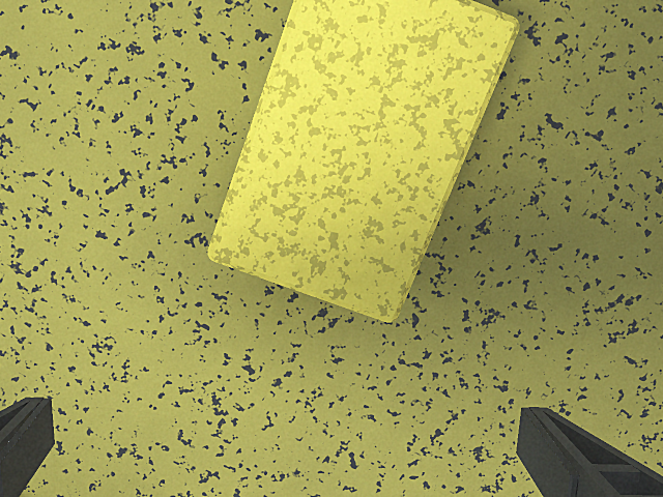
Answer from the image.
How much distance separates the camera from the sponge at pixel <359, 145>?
approximately 0.177 m
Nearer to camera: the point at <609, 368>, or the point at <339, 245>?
the point at <339, 245>
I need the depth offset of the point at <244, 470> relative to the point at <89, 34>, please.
approximately 0.036 m
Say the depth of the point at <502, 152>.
approximately 0.216 m
